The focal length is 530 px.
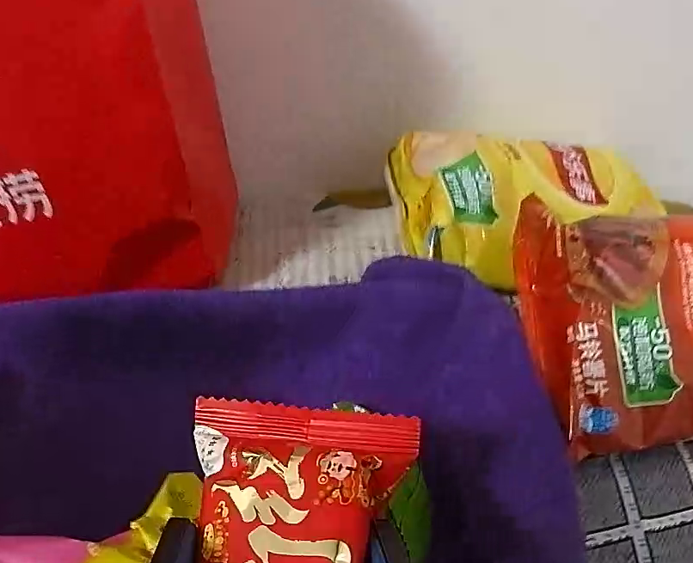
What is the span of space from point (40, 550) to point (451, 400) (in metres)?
0.15

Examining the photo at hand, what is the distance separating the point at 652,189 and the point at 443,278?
11.26 inches

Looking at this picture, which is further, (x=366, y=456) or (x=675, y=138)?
(x=675, y=138)

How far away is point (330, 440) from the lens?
0.11 m

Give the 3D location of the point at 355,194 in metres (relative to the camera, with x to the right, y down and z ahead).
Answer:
(0.007, -0.059, 0.356)

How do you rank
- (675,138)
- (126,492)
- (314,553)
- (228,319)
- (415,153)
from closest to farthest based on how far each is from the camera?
(314,553) < (126,492) < (228,319) < (415,153) < (675,138)

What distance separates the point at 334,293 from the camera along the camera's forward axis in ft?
0.75

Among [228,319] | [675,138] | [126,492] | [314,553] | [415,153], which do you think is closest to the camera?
[314,553]

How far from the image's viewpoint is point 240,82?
0.32 m

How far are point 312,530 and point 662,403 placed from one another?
6.59 inches

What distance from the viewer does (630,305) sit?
19.9cm

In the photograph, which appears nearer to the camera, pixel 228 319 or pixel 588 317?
pixel 588 317

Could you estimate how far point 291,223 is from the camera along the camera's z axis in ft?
1.09

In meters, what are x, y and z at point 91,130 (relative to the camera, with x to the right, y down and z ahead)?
(-0.101, -0.068, 0.196)

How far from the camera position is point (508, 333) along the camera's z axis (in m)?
0.20

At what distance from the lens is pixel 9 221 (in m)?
0.22

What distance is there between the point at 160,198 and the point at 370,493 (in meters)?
0.17

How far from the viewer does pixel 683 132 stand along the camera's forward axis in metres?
0.36

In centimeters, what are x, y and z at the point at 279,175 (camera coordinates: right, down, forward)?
(-4.5, -7.4, 36.1)

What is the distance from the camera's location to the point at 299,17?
0.29 metres

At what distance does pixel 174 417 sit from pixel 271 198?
0.609 ft

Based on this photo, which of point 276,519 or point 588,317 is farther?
point 588,317

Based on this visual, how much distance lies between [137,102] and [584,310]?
0.19 metres
